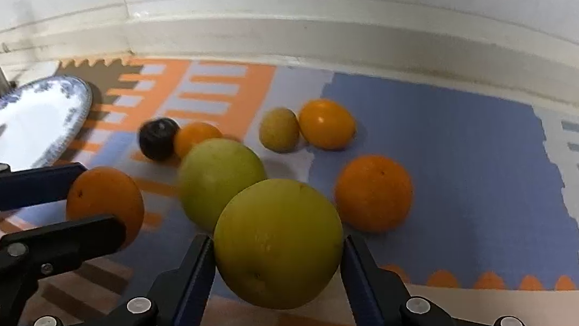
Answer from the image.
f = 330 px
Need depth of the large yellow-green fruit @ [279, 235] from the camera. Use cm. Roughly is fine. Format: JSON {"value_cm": 10}
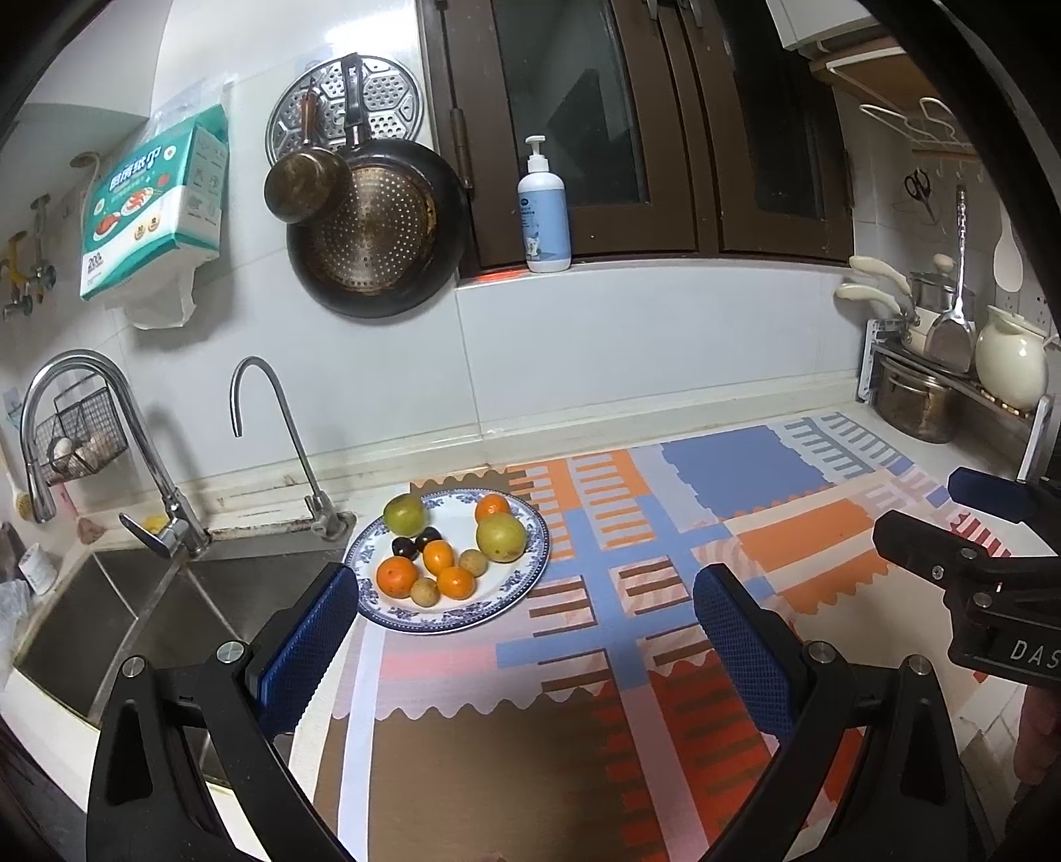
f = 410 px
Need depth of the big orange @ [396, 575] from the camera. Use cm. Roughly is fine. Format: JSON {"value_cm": 35}
